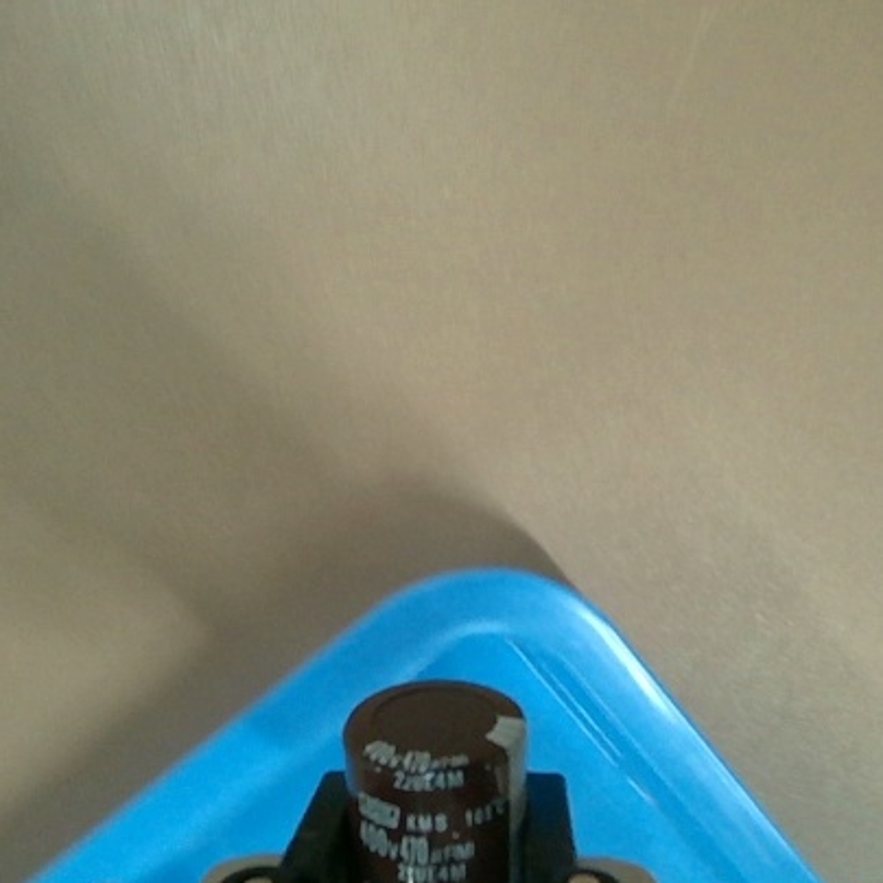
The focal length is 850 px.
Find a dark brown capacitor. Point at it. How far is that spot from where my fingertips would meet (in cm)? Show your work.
Where the fingertips would meet: pixel (441, 852), depth ≈ 16.4 cm
Dark brown capacitor: pixel (436, 750), depth ≈ 12.4 cm
Forward = object depth - fingertip depth = 12.4 - 16.4 = -4.0 cm
Right of the fingertips ≈ 0.2 cm
Down from the fingertips ≈ -3.0 cm
Distance = sqrt(forward^2 + right^2 + down^2) = sqrt((-4.0)^2 + 0.2^2 + (-3.0)^2) = 5.0 cm
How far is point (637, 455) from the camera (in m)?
0.208
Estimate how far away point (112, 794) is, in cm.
21.8
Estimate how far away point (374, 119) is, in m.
0.187
